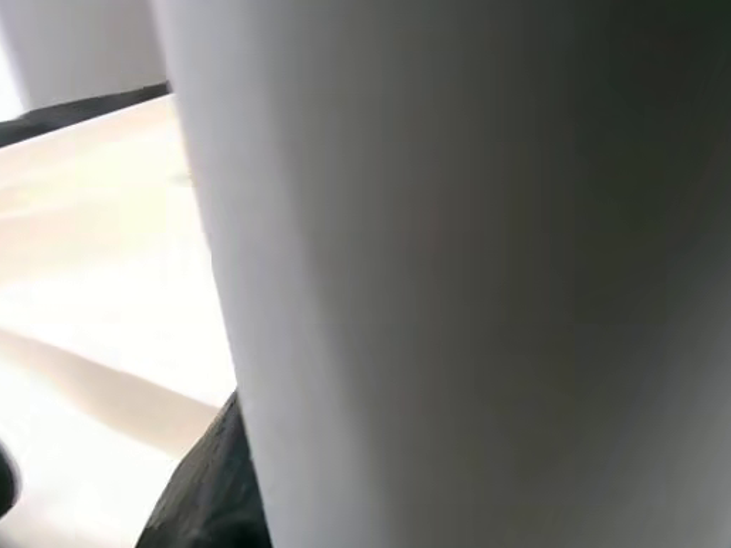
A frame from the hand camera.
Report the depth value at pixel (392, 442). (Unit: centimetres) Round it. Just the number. 6
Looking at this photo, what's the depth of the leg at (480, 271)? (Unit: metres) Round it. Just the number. 0.05
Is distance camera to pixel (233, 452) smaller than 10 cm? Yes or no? yes
